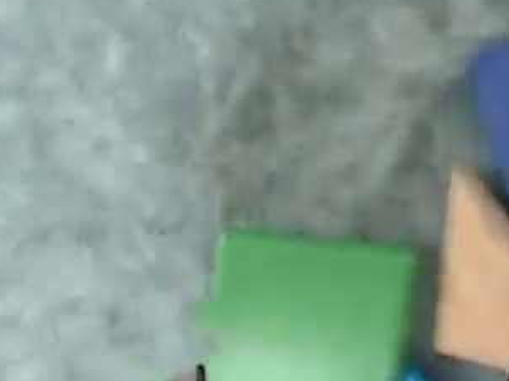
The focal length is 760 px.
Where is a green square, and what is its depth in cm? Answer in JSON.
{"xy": [310, 314], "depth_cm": 12.6}
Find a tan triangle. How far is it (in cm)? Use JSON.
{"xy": [504, 314], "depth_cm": 12.0}
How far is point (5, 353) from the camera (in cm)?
14.1
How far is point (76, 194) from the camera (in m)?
0.132
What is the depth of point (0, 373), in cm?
14.2
